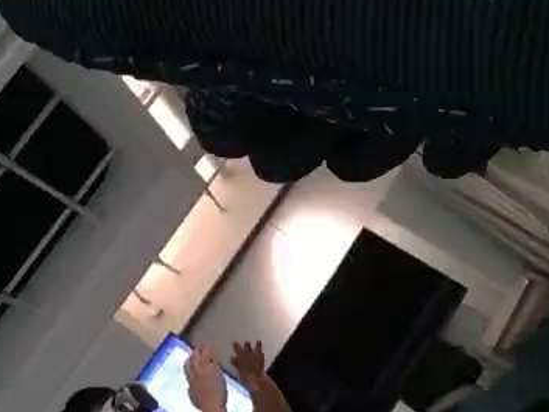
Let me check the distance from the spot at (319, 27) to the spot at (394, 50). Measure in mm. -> roughly 9 mm
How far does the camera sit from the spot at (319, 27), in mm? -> roughly 69 mm
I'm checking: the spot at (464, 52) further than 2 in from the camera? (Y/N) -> Y
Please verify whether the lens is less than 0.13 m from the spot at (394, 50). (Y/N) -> Y
